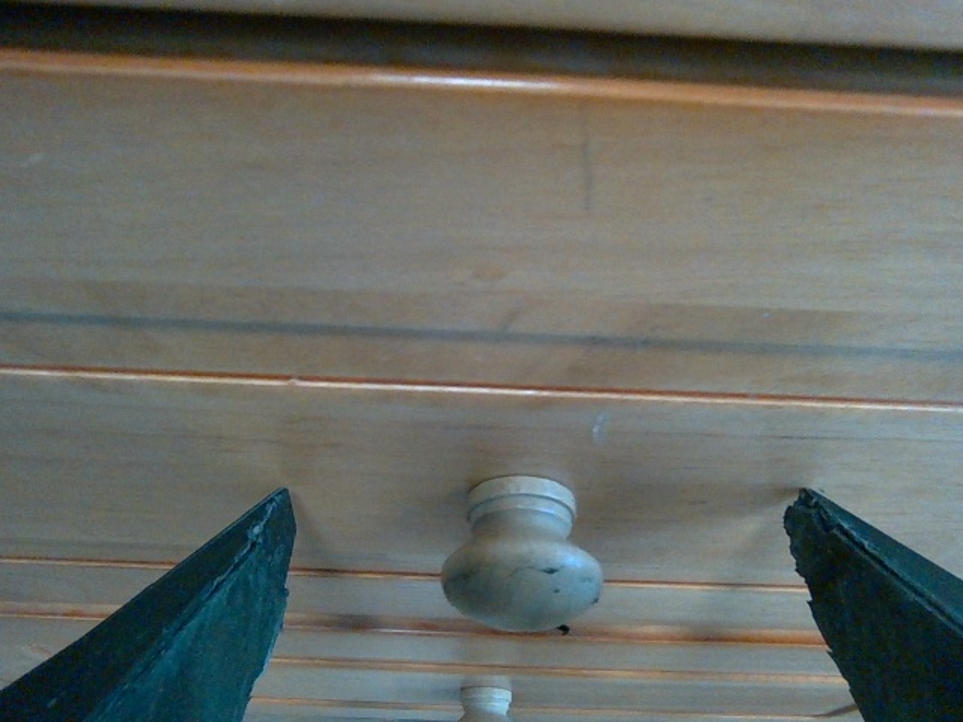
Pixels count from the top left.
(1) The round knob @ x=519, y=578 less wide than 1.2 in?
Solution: yes
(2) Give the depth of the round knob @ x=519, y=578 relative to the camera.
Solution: 3.3 in
